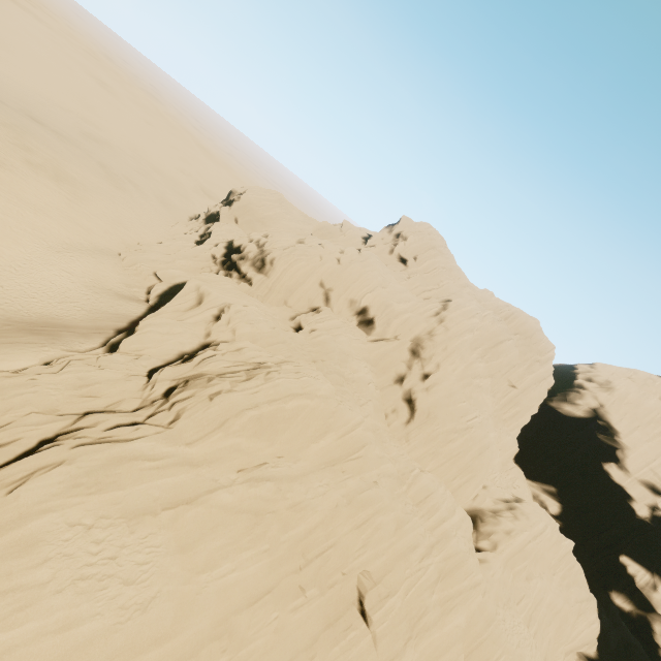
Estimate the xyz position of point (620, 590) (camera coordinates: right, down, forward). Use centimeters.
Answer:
(2721, 2440, 3105)

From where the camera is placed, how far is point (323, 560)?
16875 millimetres

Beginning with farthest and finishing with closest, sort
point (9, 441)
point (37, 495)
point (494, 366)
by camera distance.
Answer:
1. point (494, 366)
2. point (9, 441)
3. point (37, 495)

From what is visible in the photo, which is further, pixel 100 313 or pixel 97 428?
pixel 100 313

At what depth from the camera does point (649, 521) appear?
3238cm

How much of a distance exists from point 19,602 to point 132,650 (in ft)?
11.4

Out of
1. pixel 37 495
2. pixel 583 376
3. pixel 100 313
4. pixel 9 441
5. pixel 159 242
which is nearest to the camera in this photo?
pixel 37 495

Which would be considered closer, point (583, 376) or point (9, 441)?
point (9, 441)

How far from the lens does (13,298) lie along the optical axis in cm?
2547

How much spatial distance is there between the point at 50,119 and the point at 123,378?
229 ft

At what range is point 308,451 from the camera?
18.3 meters

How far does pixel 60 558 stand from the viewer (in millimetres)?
9992

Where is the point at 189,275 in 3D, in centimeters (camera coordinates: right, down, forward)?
(-1693, -664, 3969)

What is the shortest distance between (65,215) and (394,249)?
1499 inches

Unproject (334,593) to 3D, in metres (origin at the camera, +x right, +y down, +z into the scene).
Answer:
(0.20, 14.45, 18.17)

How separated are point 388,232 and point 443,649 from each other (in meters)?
41.1

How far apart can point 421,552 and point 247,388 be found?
14826mm

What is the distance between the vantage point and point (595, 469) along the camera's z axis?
36281 millimetres

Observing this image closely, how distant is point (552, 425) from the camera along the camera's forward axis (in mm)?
40656

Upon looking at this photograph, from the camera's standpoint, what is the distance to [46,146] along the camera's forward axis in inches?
1734

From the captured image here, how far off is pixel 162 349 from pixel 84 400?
6113 millimetres

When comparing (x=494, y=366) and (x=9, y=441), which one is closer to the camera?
(x=9, y=441)

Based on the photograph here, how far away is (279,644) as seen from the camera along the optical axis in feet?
51.4
